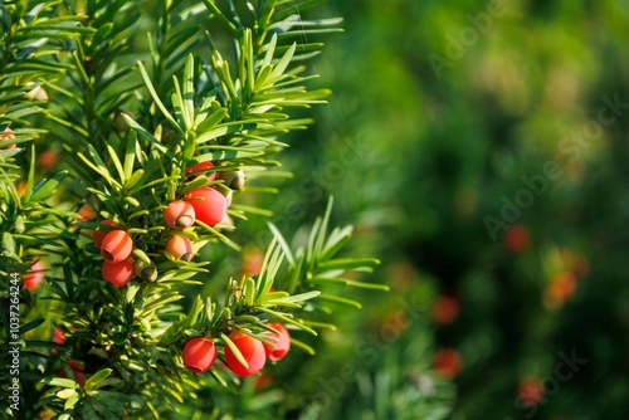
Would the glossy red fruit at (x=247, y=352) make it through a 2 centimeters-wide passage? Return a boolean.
True
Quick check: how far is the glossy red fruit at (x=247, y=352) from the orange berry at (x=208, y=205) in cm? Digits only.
4
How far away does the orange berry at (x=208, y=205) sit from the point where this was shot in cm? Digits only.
27
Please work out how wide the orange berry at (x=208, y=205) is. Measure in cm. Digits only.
1
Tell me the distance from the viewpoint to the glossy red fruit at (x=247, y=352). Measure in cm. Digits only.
28
